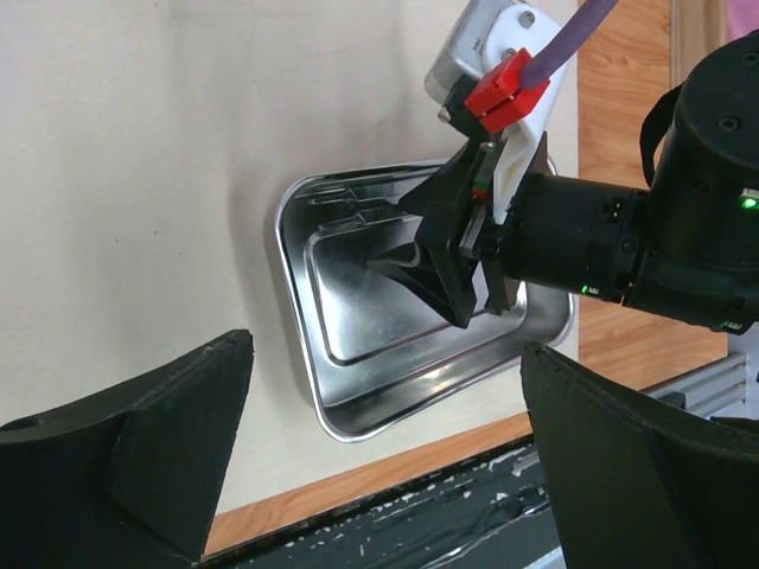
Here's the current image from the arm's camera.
### What distance is the shiny steel tray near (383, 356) from the camera at? In inches, please.
13.2 in

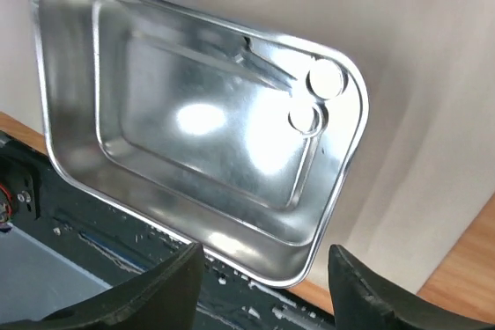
### What distance is the shiny rectangular steel tray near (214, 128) from the camera at? In inches, please.
10.3 in

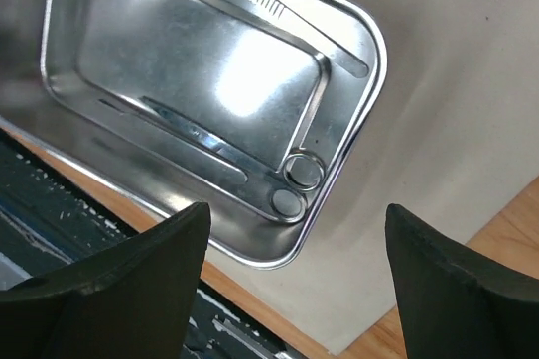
### What distance is the shiny rectangular steel tray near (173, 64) from the camera at? In inches, please.
9.8 in

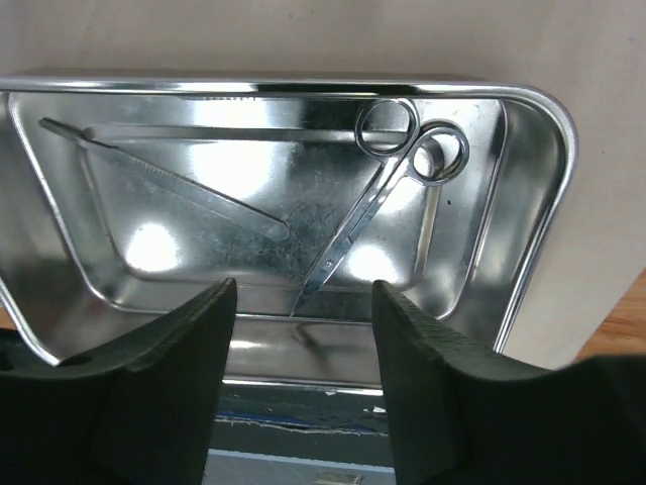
### What distance is the shiny rectangular steel tray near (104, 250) from the camera at? In inches, please.
8.7 in

